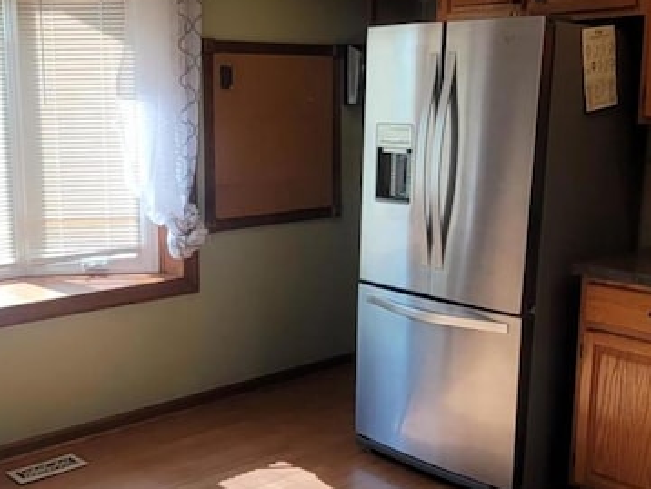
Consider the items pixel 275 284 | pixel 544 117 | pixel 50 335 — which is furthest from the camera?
pixel 275 284

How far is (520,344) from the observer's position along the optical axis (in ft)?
10.2

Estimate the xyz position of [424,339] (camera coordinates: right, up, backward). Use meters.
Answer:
(0.38, -0.36, -3.37)

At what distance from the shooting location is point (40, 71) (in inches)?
148

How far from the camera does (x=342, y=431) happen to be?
3959 millimetres

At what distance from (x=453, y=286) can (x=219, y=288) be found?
1393 millimetres

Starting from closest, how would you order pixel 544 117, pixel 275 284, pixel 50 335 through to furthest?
pixel 544 117, pixel 50 335, pixel 275 284

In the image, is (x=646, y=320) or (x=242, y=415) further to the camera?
(x=242, y=415)

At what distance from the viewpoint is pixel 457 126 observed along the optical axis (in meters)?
3.18

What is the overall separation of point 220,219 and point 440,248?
1296mm

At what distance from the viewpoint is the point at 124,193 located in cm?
405

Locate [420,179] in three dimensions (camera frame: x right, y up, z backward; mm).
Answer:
(353, 244, -3305)

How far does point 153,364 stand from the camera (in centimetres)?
401

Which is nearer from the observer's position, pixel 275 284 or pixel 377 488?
pixel 377 488

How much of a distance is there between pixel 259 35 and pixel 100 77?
2.69 ft

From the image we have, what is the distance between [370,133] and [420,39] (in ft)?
1.43

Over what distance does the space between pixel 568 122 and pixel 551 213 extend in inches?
12.4

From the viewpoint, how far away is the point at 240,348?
4.39m

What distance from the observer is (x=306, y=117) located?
452cm

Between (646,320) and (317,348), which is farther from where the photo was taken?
(317,348)

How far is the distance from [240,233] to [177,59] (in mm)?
950

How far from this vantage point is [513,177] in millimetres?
3055

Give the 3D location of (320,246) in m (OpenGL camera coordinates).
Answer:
(-0.03, -0.01, -4.72)
